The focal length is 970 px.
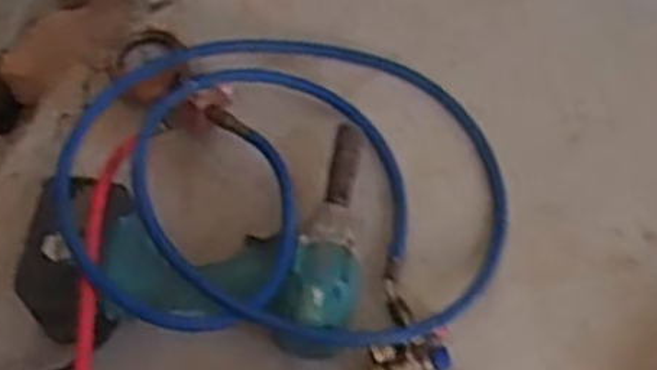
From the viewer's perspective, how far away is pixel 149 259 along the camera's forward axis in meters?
0.75

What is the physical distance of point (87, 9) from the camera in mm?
1120

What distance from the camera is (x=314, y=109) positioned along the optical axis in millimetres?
881

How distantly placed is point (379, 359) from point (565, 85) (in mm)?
318

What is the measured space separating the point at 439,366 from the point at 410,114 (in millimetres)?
249

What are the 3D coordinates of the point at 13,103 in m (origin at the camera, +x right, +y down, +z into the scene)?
(-0.352, -0.091, 1.061)

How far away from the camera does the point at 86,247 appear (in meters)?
0.74

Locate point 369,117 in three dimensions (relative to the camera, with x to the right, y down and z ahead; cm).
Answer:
(3.8, -6.3, 90.9)

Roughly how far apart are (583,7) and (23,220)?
552mm

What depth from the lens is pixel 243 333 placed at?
77.5 cm

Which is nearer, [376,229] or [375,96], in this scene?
[376,229]

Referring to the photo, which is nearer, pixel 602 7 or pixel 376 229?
pixel 376 229

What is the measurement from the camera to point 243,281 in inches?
30.32

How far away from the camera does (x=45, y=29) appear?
1101mm

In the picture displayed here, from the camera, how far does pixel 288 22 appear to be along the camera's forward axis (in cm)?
95.6

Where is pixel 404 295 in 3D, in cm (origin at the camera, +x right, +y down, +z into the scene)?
(6.3, 9.2, 81.3)

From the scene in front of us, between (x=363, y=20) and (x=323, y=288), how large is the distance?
12.55 inches

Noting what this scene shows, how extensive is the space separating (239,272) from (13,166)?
10.48 inches

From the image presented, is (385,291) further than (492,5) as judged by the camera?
No

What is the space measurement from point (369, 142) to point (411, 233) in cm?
8.8

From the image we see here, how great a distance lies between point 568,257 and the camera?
83.0 cm
